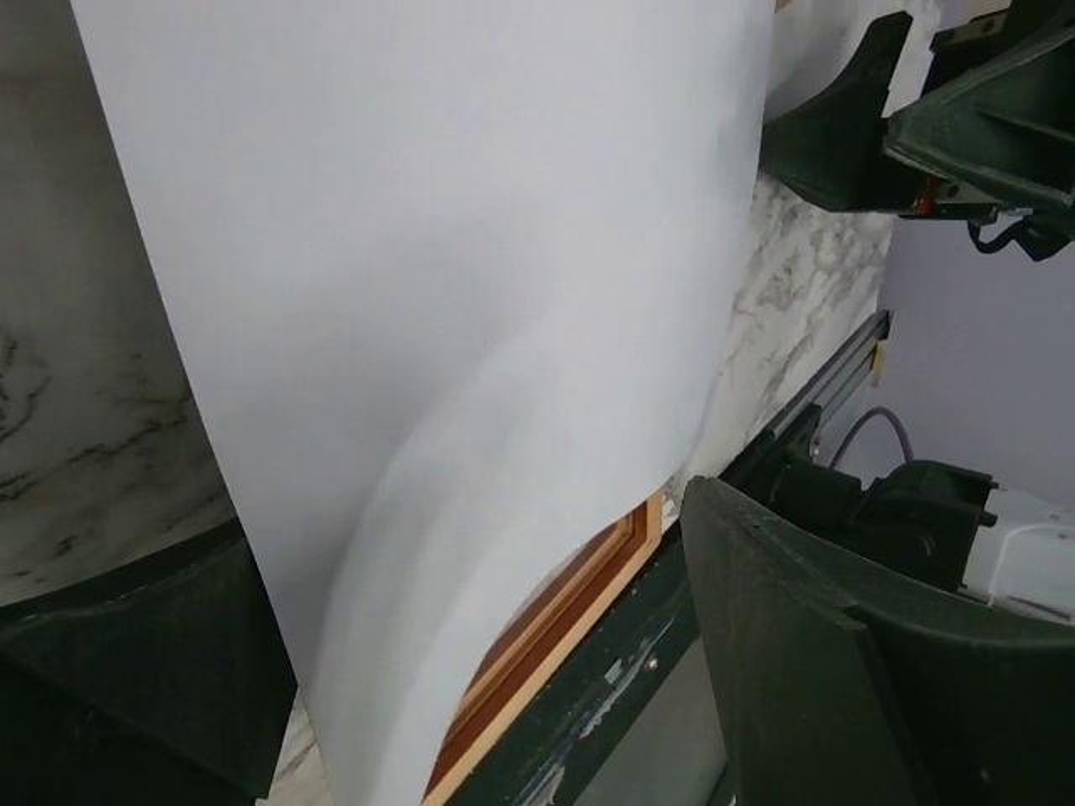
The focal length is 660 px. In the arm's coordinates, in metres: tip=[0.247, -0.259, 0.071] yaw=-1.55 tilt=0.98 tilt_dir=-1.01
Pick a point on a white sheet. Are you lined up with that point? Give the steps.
White sheet: pixel (445, 227)
Where the gripper would land if lowered straight down: (375, 434)
Offset right in the picture ~ 0.032 m
Offset up in the picture ~ 0.050 m
Picture right, in the arm's axes = (cos(yaw), sin(yaw)) = (cos(-1.55), sin(-1.55)) = (0.021, -1.000)
Picture up, in the arm's axes = (-sin(yaw), cos(yaw)) = (1.000, 0.021)
Move = offset right * picture right + offset up * picture up = 0.032 * (0.021, -1.000) + 0.050 * (1.000, 0.021) = (0.051, -0.031) m
Goal = tip + move = (0.247, -0.259) + (0.051, -0.031) = (0.298, -0.290) m
Distance to move = sqrt(0.051**2 + (-0.031)**2) = 0.060 m
Lined up (within 0.02 m)? 0.060 >= 0.02, so no
